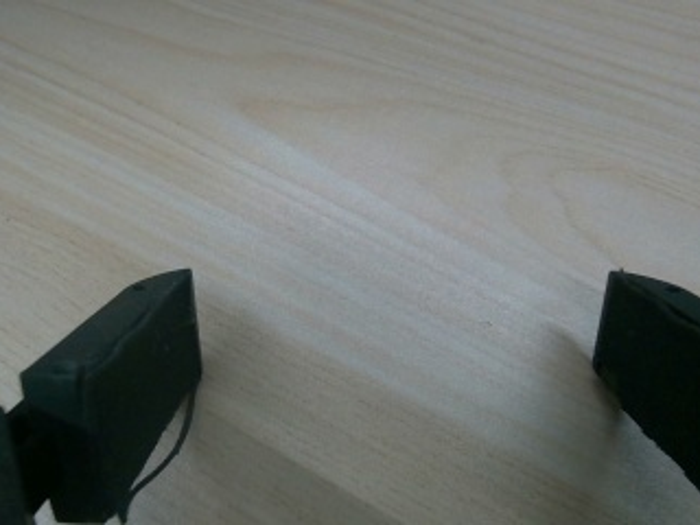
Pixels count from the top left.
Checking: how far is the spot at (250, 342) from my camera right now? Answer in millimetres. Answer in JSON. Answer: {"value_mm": 104}
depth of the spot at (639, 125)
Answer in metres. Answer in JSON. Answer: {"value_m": 0.131}
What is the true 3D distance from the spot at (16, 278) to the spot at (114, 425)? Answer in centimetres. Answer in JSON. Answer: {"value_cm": 7.2}
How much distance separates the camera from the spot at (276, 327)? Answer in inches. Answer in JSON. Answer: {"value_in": 4.2}
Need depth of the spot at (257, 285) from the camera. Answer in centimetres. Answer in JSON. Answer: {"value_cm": 11.0}
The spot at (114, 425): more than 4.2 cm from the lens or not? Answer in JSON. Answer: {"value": true}
